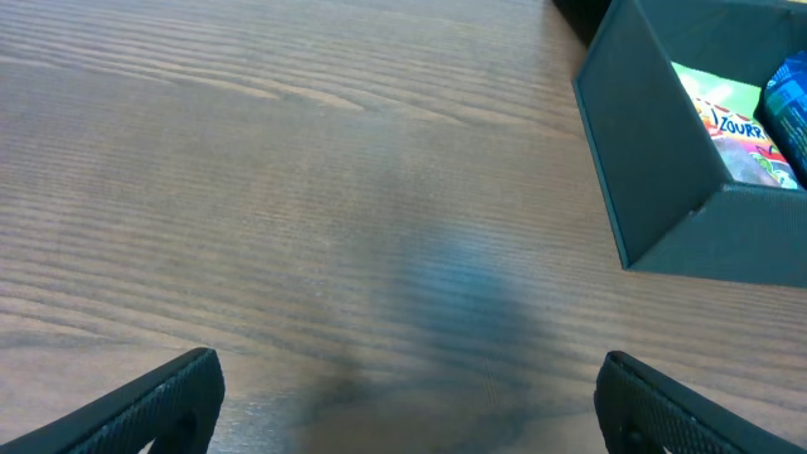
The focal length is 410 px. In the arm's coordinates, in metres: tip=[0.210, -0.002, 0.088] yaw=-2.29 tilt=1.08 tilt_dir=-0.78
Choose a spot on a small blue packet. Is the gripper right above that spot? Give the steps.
Small blue packet: at (786, 88)
Spot straight below the gripper: (379, 439)
Gap right in the image: about 0.292 m
Gap up in the image: about 0.234 m
Image right, in the arm's axes = (cos(yaw), sin(yaw)) = (cos(-2.29), sin(-2.29)) = (-0.659, -0.752)
Image up, in the arm's axes = (-sin(yaw), cos(yaw)) = (0.752, -0.659)
Move = gap right * image right + gap up * image up = 0.292 * (-0.659, -0.752) + 0.234 * (0.752, -0.659) = (-0.016, -0.374) m
Target = tip + move = (0.210, -0.002) + (-0.016, -0.374) = (0.194, -0.376) m
Length of the move = sqrt((-0.016)^2 + (-0.374)^2) = 0.374 m
Lined up (within 0.02 m)? 0.374 >= 0.02, so no
